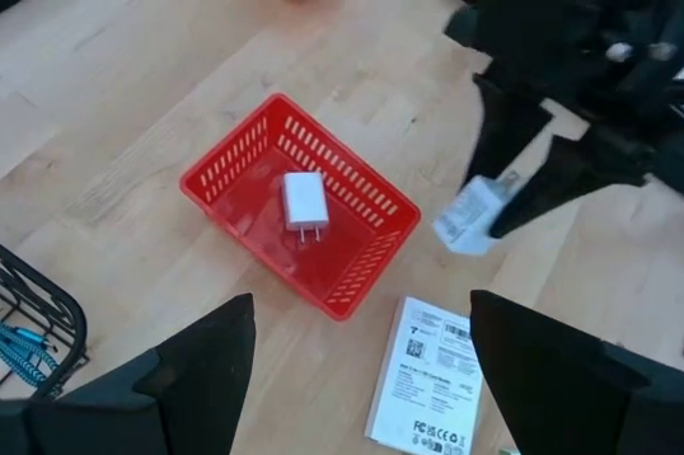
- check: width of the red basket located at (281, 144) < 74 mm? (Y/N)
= N
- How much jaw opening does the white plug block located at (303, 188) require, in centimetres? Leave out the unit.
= 3.4
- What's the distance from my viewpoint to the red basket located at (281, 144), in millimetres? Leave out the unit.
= 362
